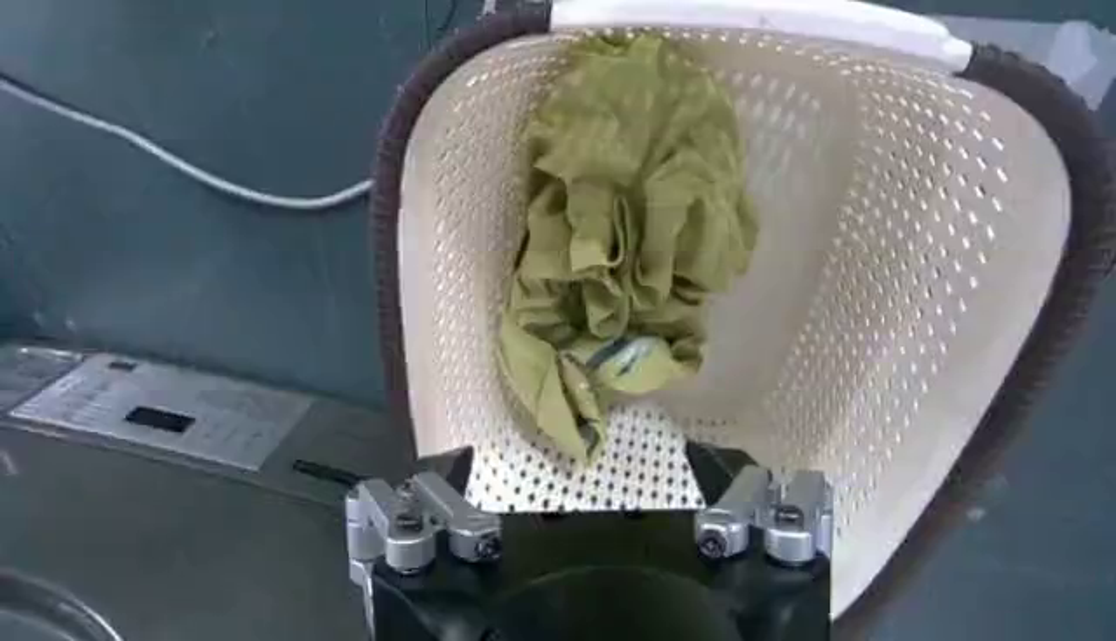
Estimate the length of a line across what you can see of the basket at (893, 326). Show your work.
Physical size ≈ 34.8 cm
Edge pixels: (377, 165), (1052, 368)
Apparent size = sqrt((1052 - 377)^2 + (368 - 165)^2) = 705 px
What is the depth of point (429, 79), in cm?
27.4
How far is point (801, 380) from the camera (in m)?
0.426
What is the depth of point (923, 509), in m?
0.328
